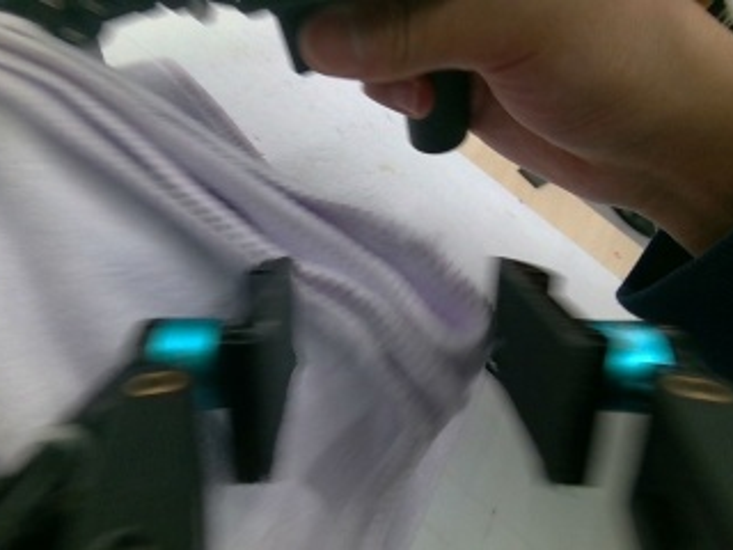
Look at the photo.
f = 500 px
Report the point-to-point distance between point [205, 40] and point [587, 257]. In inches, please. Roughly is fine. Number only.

10

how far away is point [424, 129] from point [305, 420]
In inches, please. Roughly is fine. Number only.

4

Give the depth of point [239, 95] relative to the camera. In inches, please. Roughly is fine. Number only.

10

